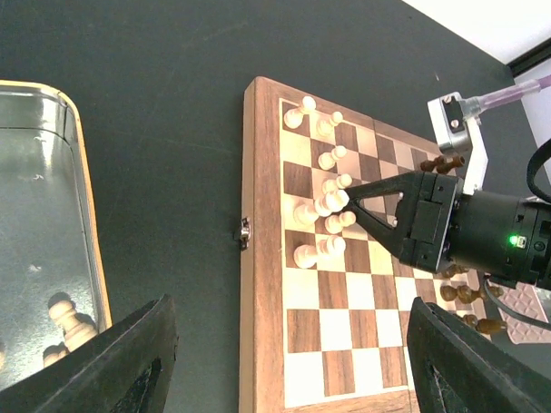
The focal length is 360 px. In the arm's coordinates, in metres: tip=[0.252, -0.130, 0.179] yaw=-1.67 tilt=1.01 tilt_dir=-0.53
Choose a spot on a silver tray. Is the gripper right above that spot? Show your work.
Silver tray: pixel (49, 245)
Spot straight below the gripper: (146, 342)
Gap right in the picture ≈ -0.066 m
Gap up in the picture ≈ 0.052 m
Picture right, in the arm's axes = (cos(yaw), sin(yaw)) = (cos(-1.67), sin(-1.67)) = (-0.099, -0.995)
Picture up, in the arm's axes = (-sin(yaw), cos(yaw)) = (0.995, -0.099)
Move = gap right · picture right + gap up · picture up = -0.066 · (-0.099, -0.995) + 0.052 · (0.995, -0.099) = (0.058, 0.061) m
Target = tip + move = (0.252, -0.130) + (0.058, 0.061) = (0.310, -0.069) m
Length of the move = √(0.058² + 0.061²) = 0.084 m
Lined up (within 0.02 m)? 0.084 ≥ 0.02, so no
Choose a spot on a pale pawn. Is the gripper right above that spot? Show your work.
Pale pawn: pixel (293, 117)
Spot straight below the gripper: (146, 342)
Gap right in the picture ≈ 0.085 m
Gap up in the picture ≈ 0.186 m
Picture right, in the arm's axes = (cos(yaw), sin(yaw)) = (cos(-1.67), sin(-1.67)) = (-0.099, -0.995)
Picture up, in the arm's axes = (-sin(yaw), cos(yaw)) = (0.995, -0.099)
Move = gap right · picture right + gap up · picture up = 0.085 · (-0.099, -0.995) + 0.186 · (0.995, -0.099) = (0.177, -0.103) m
Target = tip + move = (0.252, -0.130) + (0.177, -0.103) = (0.429, -0.233) m
Length of the move = √(0.177² + (-0.103)²) = 0.205 m
Lined up (within 0.02 m)? 0.205 ≥ 0.02, so no
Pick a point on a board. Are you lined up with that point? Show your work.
Board: pixel (323, 327)
Spot straight below the gripper: (146, 342)
Gap right in the picture ≈ 0.123 m
Gap up in the picture ≈ 0.014 m
Picture right, in the arm's axes = (cos(yaw), sin(yaw)) = (cos(-1.67), sin(-1.67)) = (-0.099, -0.995)
Picture up, in the arm's axes = (-sin(yaw), cos(yaw)) = (0.995, -0.099)
Move = gap right · picture right + gap up · picture up = 0.123 · (-0.099, -0.995) + 0.014 · (0.995, -0.099) = (0.002, -0.124) m
Target = tip + move = (0.252, -0.130) + (0.002, -0.124) = (0.254, -0.254) m
Length of the move = √(0.002² + (-0.124)²) = 0.124 m
Lined up (within 0.02 m)? 0.124 ≥ 0.02, so no
